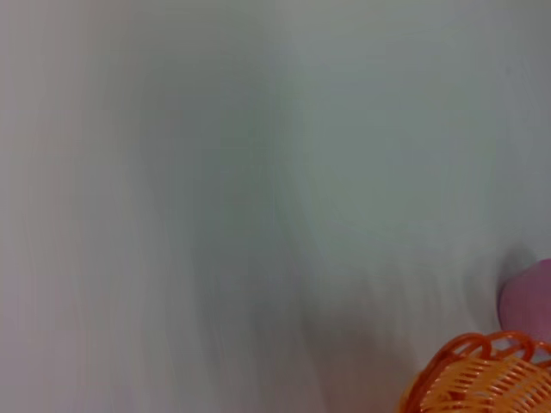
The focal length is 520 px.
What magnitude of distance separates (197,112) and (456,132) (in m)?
0.209

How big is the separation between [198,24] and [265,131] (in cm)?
5.9

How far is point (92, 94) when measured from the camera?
20.9 cm

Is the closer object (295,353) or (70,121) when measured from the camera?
(70,121)

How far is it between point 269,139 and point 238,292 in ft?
0.260

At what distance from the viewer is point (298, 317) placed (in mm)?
243

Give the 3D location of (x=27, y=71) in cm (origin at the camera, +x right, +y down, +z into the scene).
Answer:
(-8.9, -5.1, 19.5)

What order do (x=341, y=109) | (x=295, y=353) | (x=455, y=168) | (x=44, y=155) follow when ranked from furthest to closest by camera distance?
(x=455, y=168), (x=341, y=109), (x=295, y=353), (x=44, y=155)

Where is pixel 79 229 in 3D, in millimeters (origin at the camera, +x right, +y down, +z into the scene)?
(-69, 7, 192)

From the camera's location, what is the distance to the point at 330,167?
281 millimetres

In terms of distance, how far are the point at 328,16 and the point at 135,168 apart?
0.165 meters

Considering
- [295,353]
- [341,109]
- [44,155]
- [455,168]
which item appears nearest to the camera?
[44,155]

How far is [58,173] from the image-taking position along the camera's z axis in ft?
0.632

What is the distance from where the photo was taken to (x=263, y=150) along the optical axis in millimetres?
255

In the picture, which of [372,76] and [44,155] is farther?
[372,76]

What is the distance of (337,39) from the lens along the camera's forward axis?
31.1 cm

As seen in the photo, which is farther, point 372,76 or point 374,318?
point 372,76

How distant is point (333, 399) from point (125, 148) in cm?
14.6

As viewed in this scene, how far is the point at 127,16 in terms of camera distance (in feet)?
0.747

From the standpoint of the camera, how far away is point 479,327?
0.326 meters

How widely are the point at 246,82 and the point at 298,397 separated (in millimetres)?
150

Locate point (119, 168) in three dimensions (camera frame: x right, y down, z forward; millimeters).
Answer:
(-59, -16, 207)

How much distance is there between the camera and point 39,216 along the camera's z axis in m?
0.184
